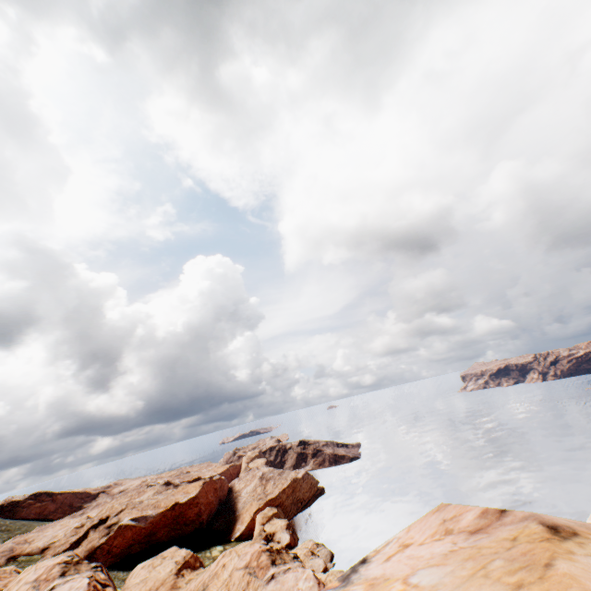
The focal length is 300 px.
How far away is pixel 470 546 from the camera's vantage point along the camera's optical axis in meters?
4.25

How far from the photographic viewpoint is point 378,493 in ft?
227

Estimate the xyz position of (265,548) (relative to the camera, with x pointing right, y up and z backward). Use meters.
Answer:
(-3.71, -31.20, -36.50)

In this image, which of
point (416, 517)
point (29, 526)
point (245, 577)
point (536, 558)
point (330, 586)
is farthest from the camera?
point (29, 526)

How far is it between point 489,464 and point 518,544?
8704cm

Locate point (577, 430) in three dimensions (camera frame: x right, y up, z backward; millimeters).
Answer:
(73988, -35480, -77500)

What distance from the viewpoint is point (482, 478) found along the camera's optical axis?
63406mm

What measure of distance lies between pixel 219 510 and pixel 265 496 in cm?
1645

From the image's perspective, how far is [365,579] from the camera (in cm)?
501

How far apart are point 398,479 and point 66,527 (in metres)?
74.6

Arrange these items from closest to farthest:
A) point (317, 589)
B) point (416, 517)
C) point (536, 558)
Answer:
1. point (536, 558)
2. point (317, 589)
3. point (416, 517)

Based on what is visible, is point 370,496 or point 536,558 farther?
point 370,496

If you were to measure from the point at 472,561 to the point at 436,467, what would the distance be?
90232mm

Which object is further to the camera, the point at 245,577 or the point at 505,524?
the point at 245,577

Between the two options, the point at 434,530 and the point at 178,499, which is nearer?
the point at 434,530

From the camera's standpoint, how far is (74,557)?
38.2m

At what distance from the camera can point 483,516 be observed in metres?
5.18

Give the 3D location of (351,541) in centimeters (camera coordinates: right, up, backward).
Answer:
(977, -4305, -5169)

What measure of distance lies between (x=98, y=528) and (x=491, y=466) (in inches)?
3339

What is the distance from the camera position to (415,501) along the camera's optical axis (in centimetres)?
6056

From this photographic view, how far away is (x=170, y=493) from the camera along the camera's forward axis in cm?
7038

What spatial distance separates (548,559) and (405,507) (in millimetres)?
71560

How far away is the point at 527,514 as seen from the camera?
14.5ft
